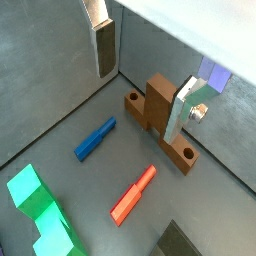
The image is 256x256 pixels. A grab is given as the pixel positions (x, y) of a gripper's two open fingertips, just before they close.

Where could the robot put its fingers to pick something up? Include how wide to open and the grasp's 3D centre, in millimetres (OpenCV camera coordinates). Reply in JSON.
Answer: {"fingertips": [[125, 182], [143, 205]], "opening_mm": 44, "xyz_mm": [17, 87, 279]}

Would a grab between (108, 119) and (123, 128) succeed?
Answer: No

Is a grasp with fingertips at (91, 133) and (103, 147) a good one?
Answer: Yes

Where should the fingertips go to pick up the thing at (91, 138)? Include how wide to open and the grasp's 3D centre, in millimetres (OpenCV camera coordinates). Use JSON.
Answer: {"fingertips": [[93, 129], [106, 146]], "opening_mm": 46, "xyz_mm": [-53, 14, 334]}

